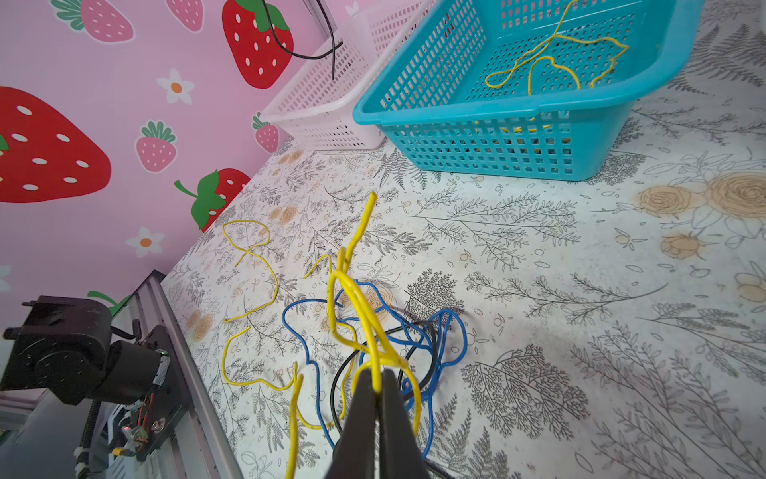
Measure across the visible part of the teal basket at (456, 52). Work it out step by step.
Real size ≈ 25.1 cm
Opposite edges: (368, 90), (653, 90)
Size in pixels = 653 - 368 = 285 px
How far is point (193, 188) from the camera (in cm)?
62.0
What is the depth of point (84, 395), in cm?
29.0
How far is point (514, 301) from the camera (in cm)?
21.4
